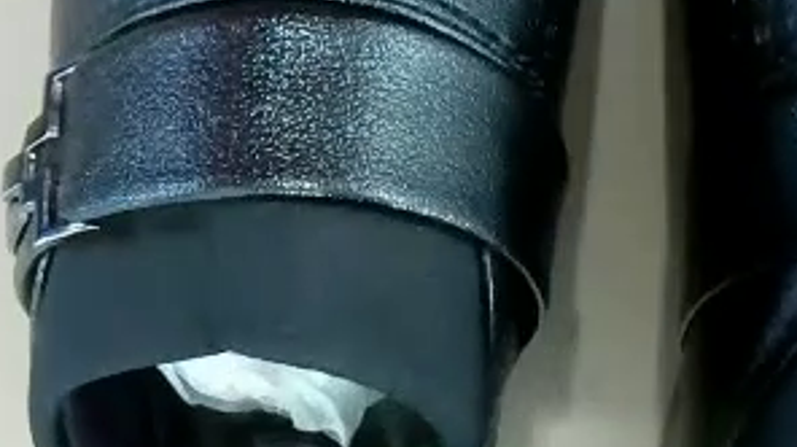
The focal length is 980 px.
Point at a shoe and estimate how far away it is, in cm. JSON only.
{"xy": [286, 176], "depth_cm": 10.5}
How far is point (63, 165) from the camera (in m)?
0.113
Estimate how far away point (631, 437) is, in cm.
21.9
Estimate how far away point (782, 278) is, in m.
0.116
